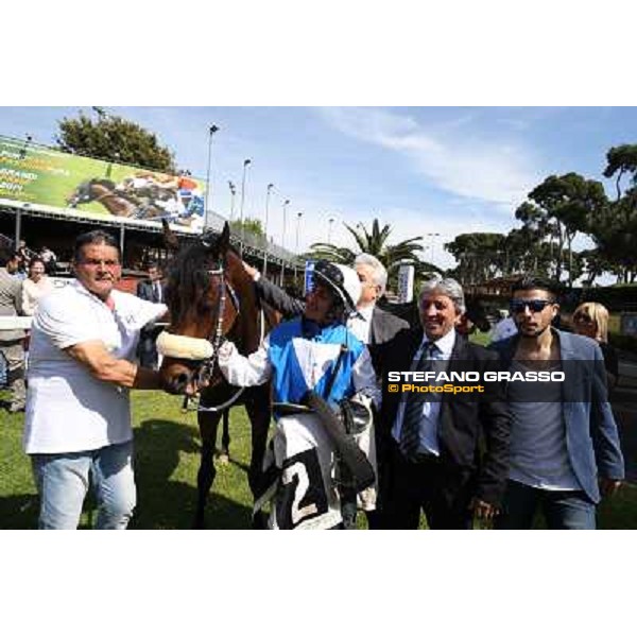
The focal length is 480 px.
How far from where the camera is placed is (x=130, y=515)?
247 centimetres

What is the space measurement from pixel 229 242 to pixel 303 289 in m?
0.48

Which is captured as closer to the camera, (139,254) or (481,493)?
(481,493)

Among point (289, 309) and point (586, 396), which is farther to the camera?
point (289, 309)

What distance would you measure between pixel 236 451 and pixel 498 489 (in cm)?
311

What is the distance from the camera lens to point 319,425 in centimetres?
225

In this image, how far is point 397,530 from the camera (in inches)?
102

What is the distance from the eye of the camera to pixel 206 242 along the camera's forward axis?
8.47ft

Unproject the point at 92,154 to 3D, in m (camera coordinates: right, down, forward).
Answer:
(-1.51, -1.10, 3.24)

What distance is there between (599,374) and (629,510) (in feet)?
5.92

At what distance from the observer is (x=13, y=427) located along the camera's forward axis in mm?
4848

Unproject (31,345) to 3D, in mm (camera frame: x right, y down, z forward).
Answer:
(-1299, 122, 2188)

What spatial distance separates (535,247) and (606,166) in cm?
54

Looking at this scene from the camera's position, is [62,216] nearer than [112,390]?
No

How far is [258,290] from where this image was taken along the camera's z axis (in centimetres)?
306

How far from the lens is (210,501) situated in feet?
12.2

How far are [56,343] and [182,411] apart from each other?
11.4ft

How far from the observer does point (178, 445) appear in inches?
191

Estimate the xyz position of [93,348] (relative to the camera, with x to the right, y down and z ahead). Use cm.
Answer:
(-98, 13, 211)

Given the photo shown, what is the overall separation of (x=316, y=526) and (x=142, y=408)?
3.30 meters

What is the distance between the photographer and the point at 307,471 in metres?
2.18
